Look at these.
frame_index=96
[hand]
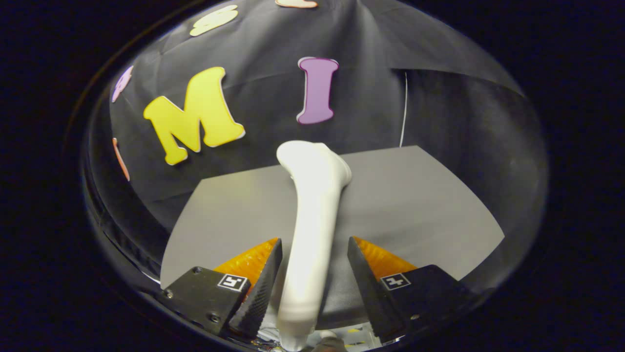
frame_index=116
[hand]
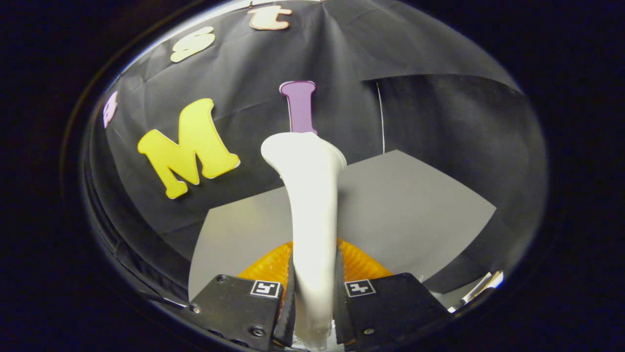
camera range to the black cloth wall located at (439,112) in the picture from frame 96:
36 cm
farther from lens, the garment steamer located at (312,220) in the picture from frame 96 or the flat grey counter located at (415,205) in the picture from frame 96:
the flat grey counter
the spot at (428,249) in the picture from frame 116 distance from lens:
16 cm
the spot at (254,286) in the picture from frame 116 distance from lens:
6 cm
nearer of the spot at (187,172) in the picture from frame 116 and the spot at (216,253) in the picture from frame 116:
the spot at (216,253) in the picture from frame 116
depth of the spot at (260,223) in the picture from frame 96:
21 cm
